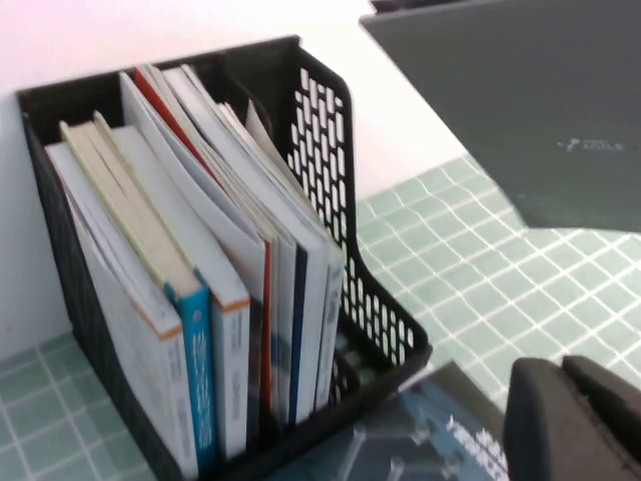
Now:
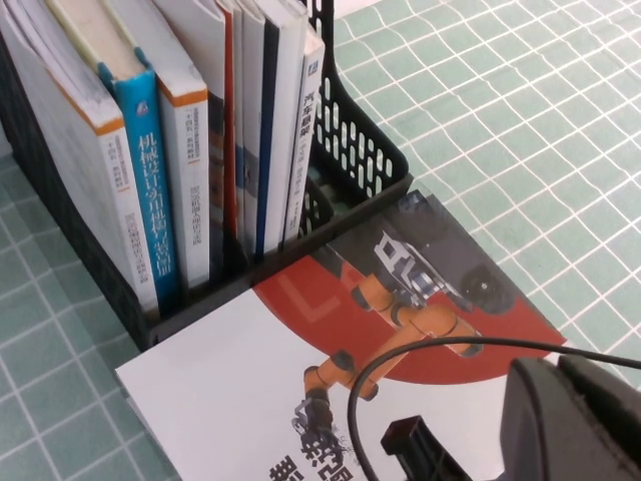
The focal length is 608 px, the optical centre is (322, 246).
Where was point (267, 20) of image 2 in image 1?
[298, 246]
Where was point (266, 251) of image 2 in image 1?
[298, 419]
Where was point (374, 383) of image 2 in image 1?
out of view
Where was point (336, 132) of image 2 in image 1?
[361, 304]
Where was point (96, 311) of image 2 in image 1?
[140, 480]
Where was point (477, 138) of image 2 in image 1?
[493, 304]
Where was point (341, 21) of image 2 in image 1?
[363, 203]
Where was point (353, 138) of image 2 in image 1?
[376, 309]
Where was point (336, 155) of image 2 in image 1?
[361, 324]
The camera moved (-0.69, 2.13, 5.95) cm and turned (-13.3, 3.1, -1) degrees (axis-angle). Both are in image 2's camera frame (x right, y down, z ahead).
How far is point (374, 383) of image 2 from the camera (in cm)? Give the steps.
Same point in image 1: out of view, so can't triangulate
Depth by eye: about 44.5 cm
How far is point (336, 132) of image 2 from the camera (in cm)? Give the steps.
Same point in image 1: (361, 304)
Lens distortion: small
Without the rotation = (361, 304) rotated by (13.3, -3.1, 1) degrees = (328, 163)
Shift in y = 163 - 132 = 31 px
Pixels from centre = 163 - 246 = -83 px
Depth = (focal length * move down - pixels from centre * move ahead) / shift = (608 * 2.13 - (-83) * 5.95) / 31 = (1295.04 - (-493.85)) / 31 = 1788.89 / 31 = 57.7 cm
